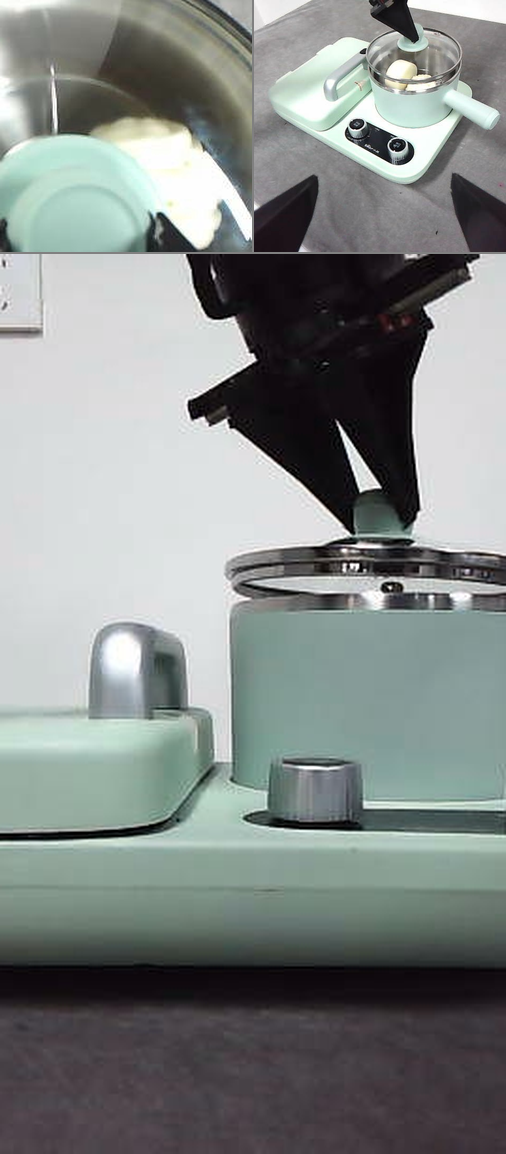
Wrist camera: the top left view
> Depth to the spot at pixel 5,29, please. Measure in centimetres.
16.3
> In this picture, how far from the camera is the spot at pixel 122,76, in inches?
6.9
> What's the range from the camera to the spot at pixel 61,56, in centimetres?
17.2
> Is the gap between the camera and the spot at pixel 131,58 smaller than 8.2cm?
no
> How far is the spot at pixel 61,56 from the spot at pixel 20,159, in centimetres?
5.8
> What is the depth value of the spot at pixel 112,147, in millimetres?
123
